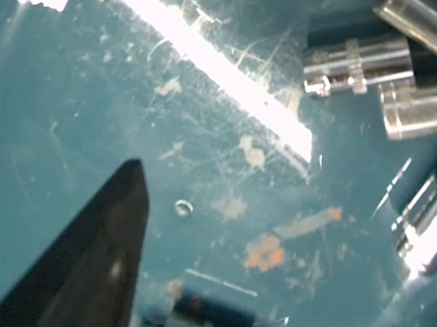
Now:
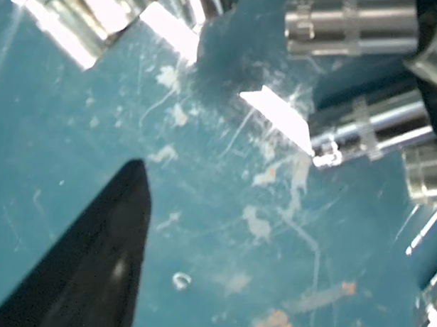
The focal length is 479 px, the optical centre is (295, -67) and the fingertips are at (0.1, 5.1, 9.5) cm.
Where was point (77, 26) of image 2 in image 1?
out of view
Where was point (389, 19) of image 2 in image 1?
out of view
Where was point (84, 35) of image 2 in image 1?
out of view
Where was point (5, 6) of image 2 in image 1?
out of view
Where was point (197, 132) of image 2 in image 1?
[200, 66]
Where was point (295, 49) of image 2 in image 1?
out of view
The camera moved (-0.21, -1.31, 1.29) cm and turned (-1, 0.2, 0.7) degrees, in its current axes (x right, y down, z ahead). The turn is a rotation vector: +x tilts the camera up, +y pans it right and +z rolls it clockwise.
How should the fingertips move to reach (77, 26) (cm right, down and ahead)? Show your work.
Same point in image 1: out of view, so can't triangulate
Estimated depth ≈ 10.2 cm
Right of the camera = (x − centre x) × depth ÷ focal length = (77 − 295) × 10.2 ÷ 479 = -4.6 cm
Down from the camera = (y − centre y) × depth ÷ focal length = (26 − (-67)) × 10.2 ÷ 479 = 2.0 cm
Offset = (right, down, depth) − fingertips = (-4.6, 2.0, 10.2) − (0.1, 5.1, 9.5) = (-4.7, -3.1, 0.7) cm
Would the fingertips close on that exact spot? no
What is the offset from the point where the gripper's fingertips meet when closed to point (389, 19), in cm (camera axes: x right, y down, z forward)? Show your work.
Same point in image 1: out of view, so can't triangulate
Estimated depth ≈ 9.4 cm
Right of the camera = (x − centre x) × depth ÷ focal length = (389 − 295) × 9.4 ÷ 479 = 1.8 cm
Down from the camera = (y − centre y) × depth ÷ focal length = (19 − (-67)) × 9.4 ÷ 479 = 1.7 cm
Offset = (right, down, depth) − fingertips = (1.8, 1.7, 9.4) − (0.1, 5.1, 9.5) = (1.7, -3.4, -0.1) cm
Would the fingertips close on that exact spot? no
